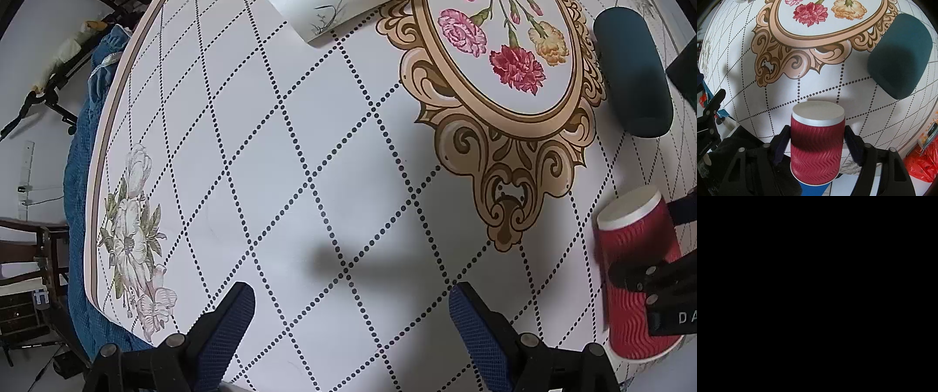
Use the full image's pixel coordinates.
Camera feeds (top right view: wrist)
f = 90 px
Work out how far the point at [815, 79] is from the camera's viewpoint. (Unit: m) 0.140 m
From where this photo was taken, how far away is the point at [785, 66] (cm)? 13.6 cm
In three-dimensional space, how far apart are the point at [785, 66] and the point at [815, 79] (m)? 0.055 m
